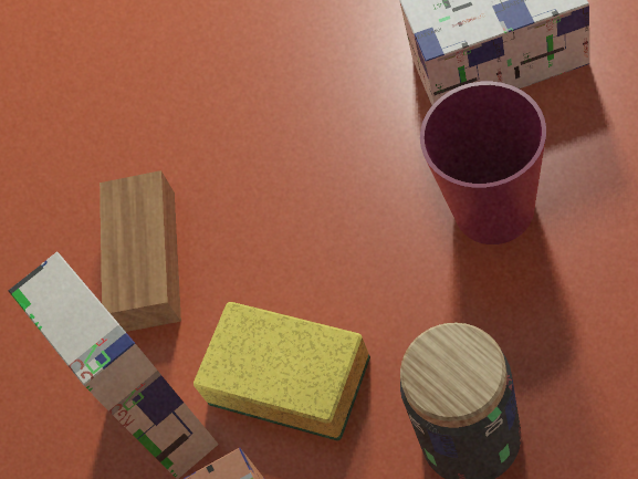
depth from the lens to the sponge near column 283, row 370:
85 centimeters.
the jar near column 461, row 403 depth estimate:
72 centimeters.
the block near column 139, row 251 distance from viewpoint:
93 centimeters.
